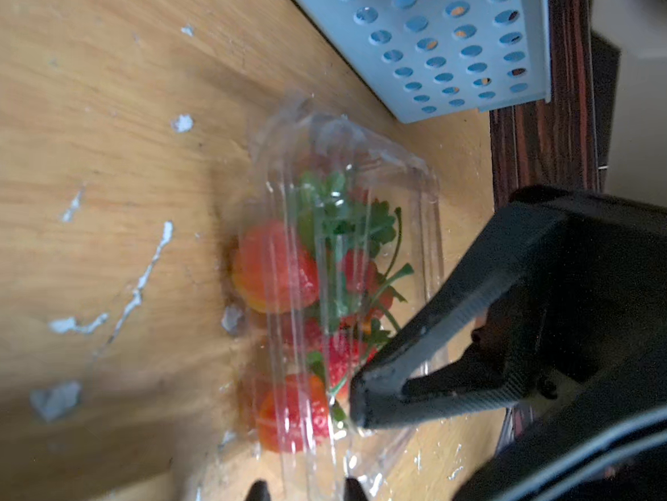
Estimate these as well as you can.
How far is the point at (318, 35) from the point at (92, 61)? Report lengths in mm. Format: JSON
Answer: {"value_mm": 116}
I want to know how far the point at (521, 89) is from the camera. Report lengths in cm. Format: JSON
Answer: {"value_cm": 22.6}
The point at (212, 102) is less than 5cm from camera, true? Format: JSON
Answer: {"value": false}
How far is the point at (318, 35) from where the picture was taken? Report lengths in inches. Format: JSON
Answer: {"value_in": 6.9}
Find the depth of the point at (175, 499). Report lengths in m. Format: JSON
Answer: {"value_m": 0.092}
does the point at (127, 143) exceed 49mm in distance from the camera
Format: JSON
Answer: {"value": true}
